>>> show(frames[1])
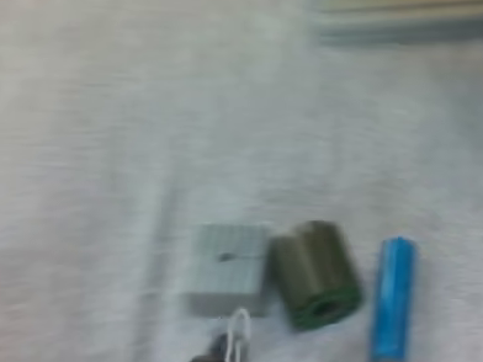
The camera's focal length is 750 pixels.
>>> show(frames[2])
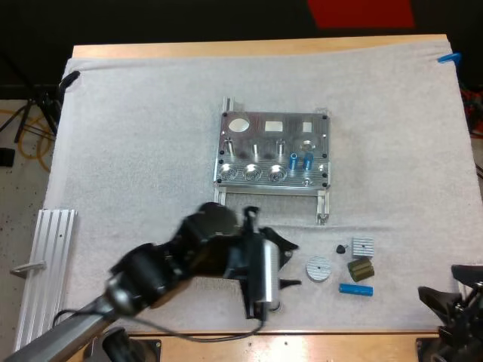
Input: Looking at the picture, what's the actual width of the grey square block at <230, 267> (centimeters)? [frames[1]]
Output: 3.9 centimeters
